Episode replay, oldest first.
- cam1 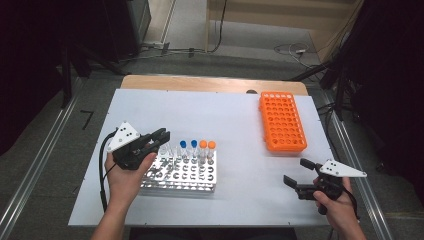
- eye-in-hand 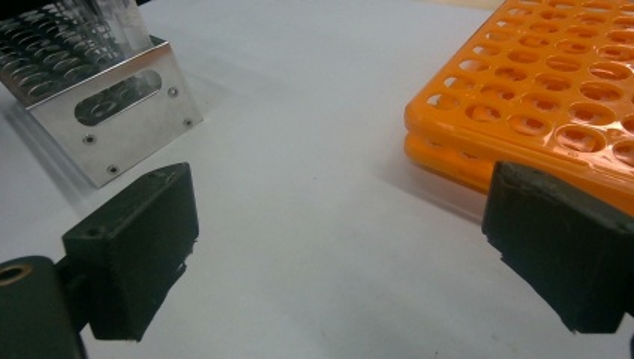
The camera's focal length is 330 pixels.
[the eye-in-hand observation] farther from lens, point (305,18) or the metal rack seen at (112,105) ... point (305,18)
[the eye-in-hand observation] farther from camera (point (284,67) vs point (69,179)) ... point (284,67)
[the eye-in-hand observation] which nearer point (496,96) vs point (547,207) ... point (547,207)
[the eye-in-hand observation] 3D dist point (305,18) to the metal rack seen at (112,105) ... 27.5 cm
